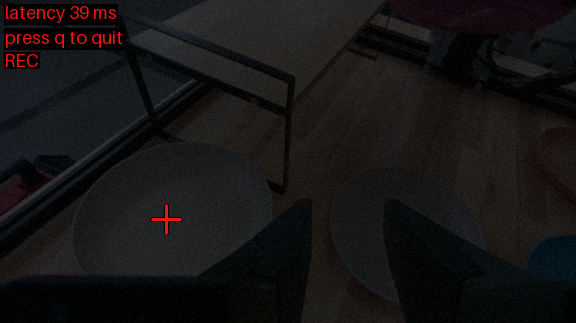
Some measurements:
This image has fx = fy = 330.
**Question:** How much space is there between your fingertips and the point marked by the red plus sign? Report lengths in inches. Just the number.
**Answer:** 12.8

